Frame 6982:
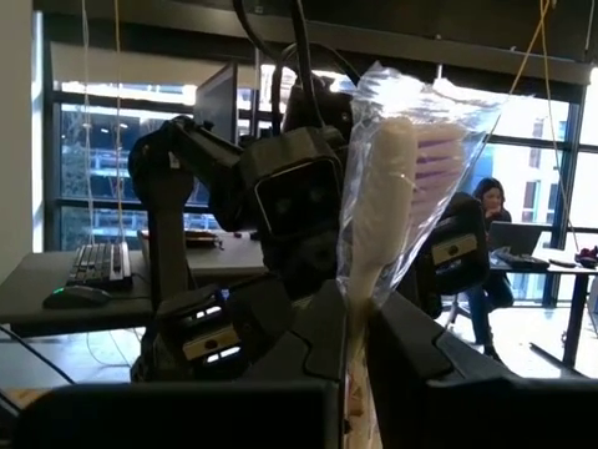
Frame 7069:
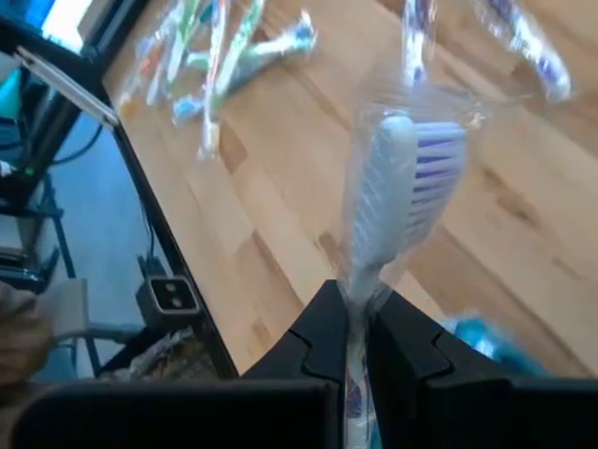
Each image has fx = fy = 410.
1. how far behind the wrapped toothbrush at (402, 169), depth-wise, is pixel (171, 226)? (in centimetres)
39
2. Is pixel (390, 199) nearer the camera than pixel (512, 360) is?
yes
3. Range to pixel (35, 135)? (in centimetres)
71
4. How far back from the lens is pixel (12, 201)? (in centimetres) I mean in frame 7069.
72
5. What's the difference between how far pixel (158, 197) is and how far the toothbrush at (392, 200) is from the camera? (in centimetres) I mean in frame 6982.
46
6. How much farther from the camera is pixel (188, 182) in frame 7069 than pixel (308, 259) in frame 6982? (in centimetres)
24
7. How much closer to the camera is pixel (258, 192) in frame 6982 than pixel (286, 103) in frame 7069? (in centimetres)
18
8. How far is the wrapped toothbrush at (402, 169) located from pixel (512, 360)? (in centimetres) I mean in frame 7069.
15
